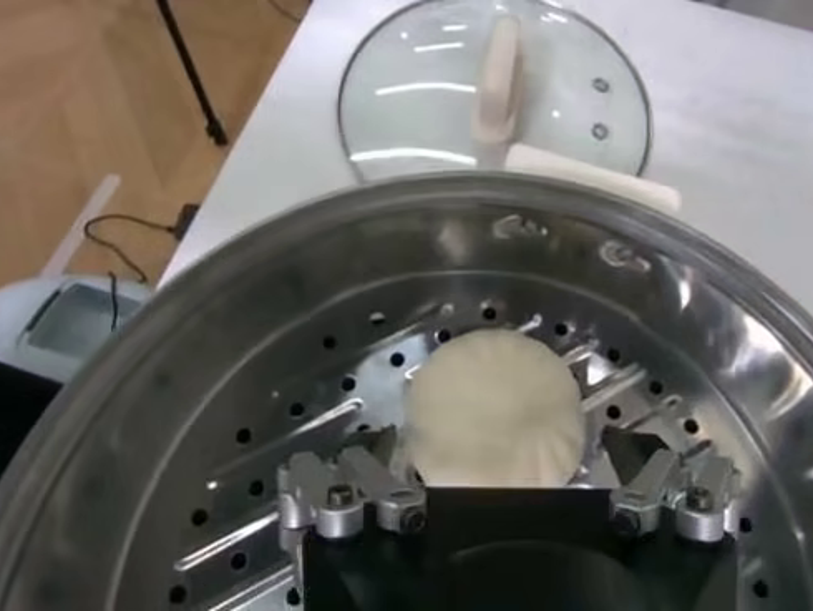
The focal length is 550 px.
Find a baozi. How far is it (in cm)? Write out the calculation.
Pixel: (491, 410)
Edge pixels: (405, 407), (583, 407)
Size in the image = 583 - 405 = 178 px
Actual size: about 7.1 cm
Distance from the camera = focal length * actual size / size in the image = 550 * 7.1 / 178 = 21.9 cm
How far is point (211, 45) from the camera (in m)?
1.505
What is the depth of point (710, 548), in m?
0.142
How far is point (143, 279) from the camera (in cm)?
122.5
